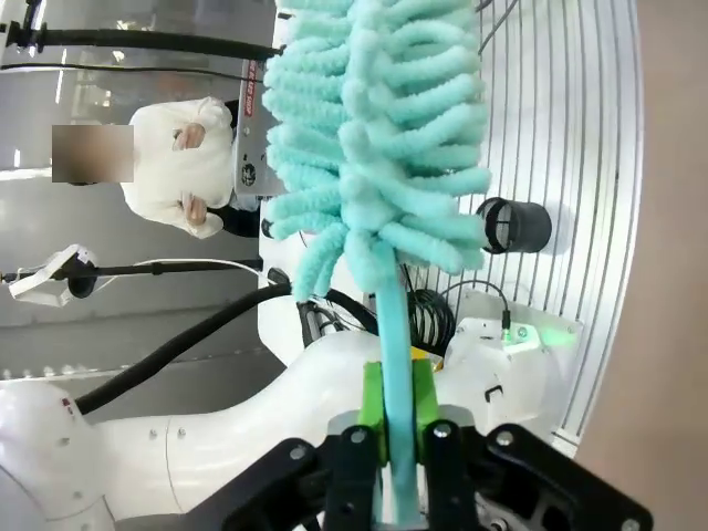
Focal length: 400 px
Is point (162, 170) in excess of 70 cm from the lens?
Yes.

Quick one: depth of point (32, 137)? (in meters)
1.645 m.

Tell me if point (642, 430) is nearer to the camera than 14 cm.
No.

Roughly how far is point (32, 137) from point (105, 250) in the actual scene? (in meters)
0.805 m.

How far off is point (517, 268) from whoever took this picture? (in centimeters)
59.1 cm.

